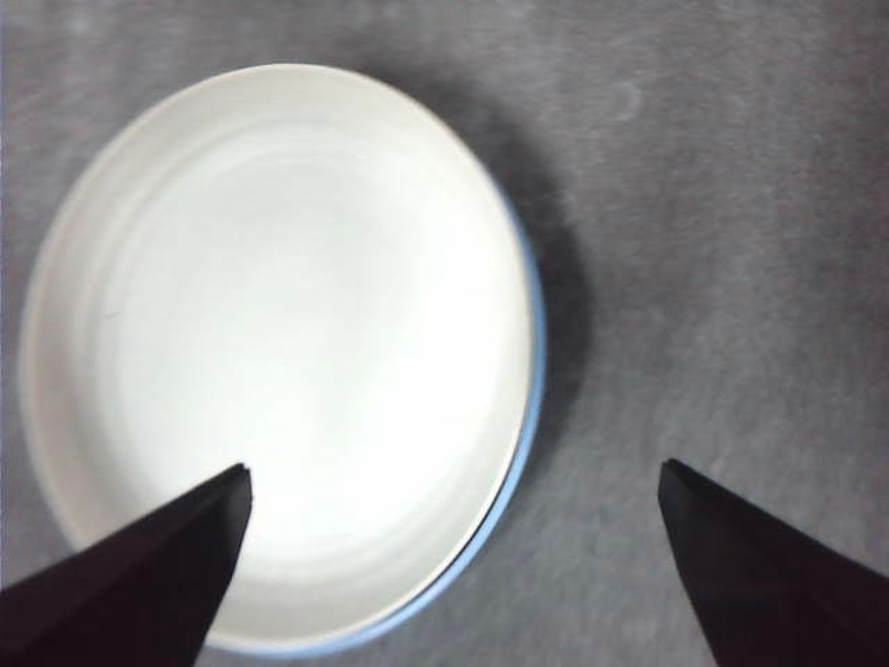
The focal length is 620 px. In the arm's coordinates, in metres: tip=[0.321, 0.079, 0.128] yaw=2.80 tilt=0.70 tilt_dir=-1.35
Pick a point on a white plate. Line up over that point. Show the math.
White plate: at (279, 346)
Where the gripper would land: (576, 474)
Gap right in the image ~ -0.116 m
Gap up in the image ~ 0.049 m
Image right, in the arm's axes = (cos(yaw), sin(yaw)) = (cos(2.80), sin(2.80)) = (-0.942, 0.335)
Image up, in the arm's axes = (-sin(yaw), cos(yaw)) = (-0.335, -0.942)
Move = gap right * image right + gap up * image up = -0.116 * (-0.942, 0.335) + 0.049 * (-0.335, -0.942) = (0.093, -0.085) m
Goal = tip + move = (0.321, 0.079) + (0.093, -0.085) = (0.414, -0.006) m
Length of the move = sqrt(0.093**2 + (-0.085)**2) = 0.126 m
Lined up before moving (within 0.02 m)? 0.126 >= 0.02, so no
